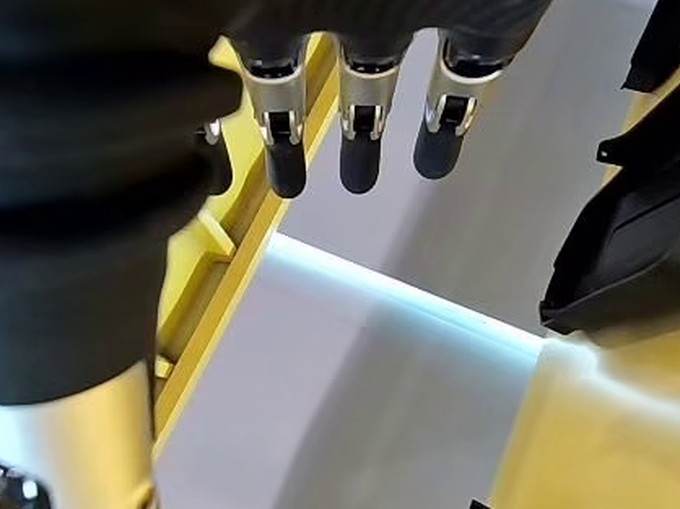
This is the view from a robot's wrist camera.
d_depth(point 427,504, point 152,326): 606 mm
d_depth(point 357,223, point 360,137): 664 mm
d_depth(point 436,428, point 140,474): 623 mm
depth reading for point 233,90: 63 mm
true distance point 436,428 to point 233,90: 704 mm
